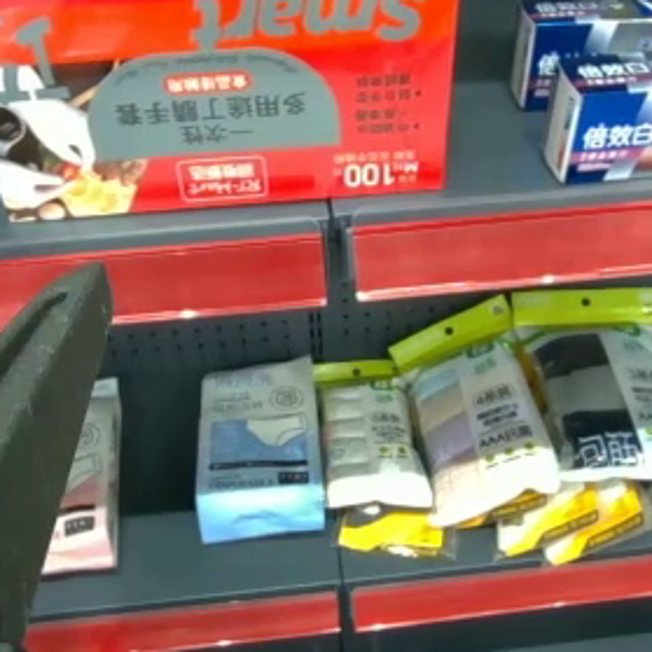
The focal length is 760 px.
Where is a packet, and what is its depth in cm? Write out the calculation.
Position in the image: (377, 475)
Endpoints: (323, 441), (409, 432)
Apparent size = √((409 − 323)² + (441 − 432)²) = 86 px
Physical size ≈ 9.1 cm
Depth = focal length × physical size / apparent size = 760 × 9.1 / 86 = 80.4 cm
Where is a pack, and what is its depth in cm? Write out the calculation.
Position in the image: (258, 410)
Endpoints: (248, 367), (263, 535)
Apparent size = √((263 − 248)² + (535 − 367)²) = 169 px
Physical size ≈ 18.2 cm
Depth = focal length × physical size / apparent size = 760 × 18.2 / 169 = 81.8 cm
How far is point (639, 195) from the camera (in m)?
0.430
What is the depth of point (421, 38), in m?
0.371
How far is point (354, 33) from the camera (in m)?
0.365
